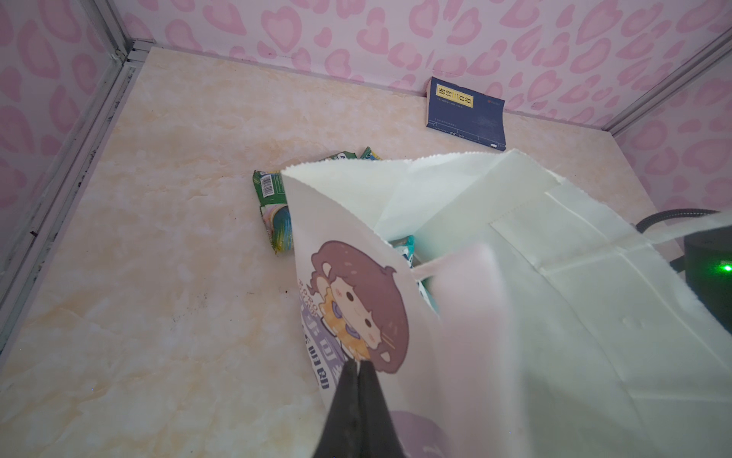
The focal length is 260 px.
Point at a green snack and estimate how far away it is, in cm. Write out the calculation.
Location: (268, 180)
Edges: (265, 171), (283, 251)
Span in the image = sqrt((283 - 265)^2 + (251 - 171)^2) = 82 px
Actual span: about 12.3 cm
Distance = focal length * actual span / span in the image = 260 * 12.3 / 82 = 39.0 cm
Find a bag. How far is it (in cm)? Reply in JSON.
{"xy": [623, 349], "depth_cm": 15.1}
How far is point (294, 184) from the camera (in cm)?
11.7
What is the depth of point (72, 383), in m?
0.258
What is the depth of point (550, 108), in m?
0.677
